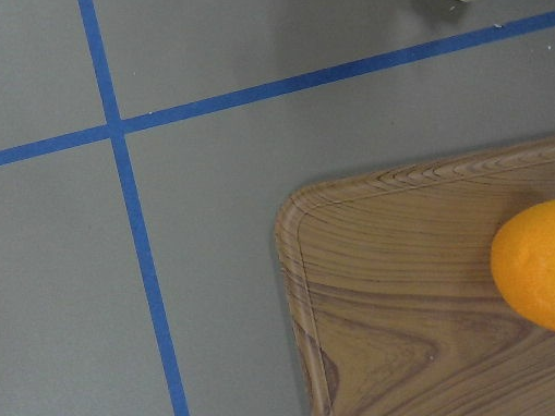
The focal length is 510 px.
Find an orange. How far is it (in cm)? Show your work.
Pixel: (541, 264)
Endpoints: (534, 205), (534, 322)
Apparent size = 322 - 205 = 117 px
Actual size ≈ 6.6 cm
Distance = focal length × actual size / apparent size = 510 × 6.6 / 117 = 28.8 cm
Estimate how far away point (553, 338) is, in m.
0.317
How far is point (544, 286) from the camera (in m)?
0.269
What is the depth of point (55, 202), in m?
0.357
